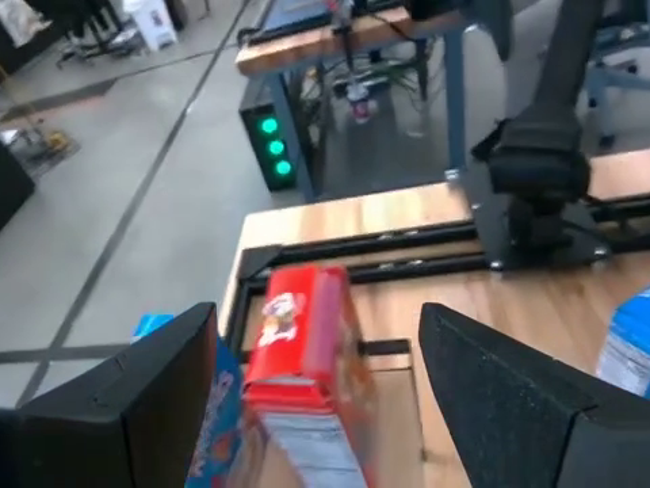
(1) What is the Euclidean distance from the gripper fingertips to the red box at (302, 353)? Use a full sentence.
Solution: From the end effector fingertips to the red box at (302, 353) it is 8.3 centimeters.
